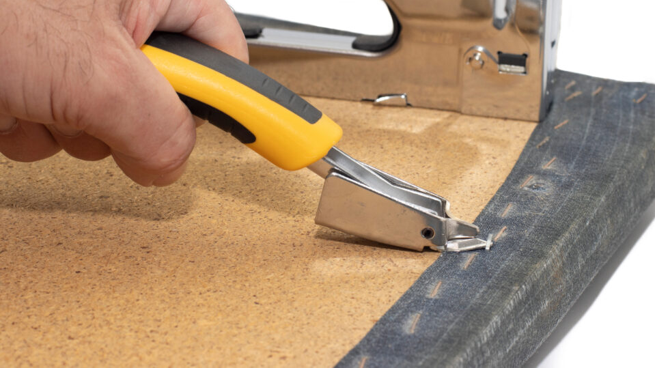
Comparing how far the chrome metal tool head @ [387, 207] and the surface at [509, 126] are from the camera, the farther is the surface at [509, 126].
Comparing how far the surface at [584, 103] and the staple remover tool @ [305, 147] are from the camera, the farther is the surface at [584, 103].
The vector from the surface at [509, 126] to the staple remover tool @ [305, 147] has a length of 16.1 centimeters.
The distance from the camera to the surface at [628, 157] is 52.5 centimeters.
